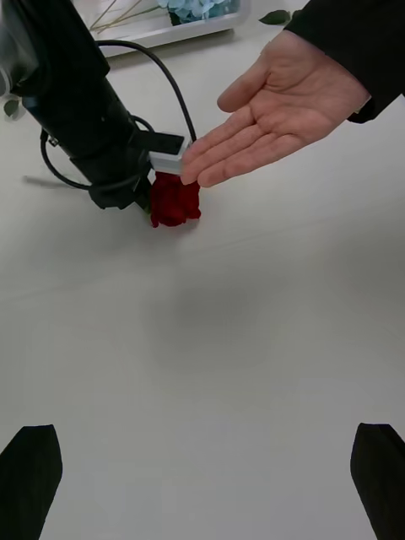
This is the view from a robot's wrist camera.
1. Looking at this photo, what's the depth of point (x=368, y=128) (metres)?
Approx. 0.507 m
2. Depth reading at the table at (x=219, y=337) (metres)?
Approx. 0.397 m
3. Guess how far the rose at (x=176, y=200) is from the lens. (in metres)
Approx. 0.442 m
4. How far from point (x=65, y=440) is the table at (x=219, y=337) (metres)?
Approx. 0.208 m
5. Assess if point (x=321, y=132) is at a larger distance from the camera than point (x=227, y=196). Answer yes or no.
No
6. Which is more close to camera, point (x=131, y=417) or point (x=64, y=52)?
Point (x=64, y=52)
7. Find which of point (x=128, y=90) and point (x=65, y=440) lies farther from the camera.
Point (x=128, y=90)
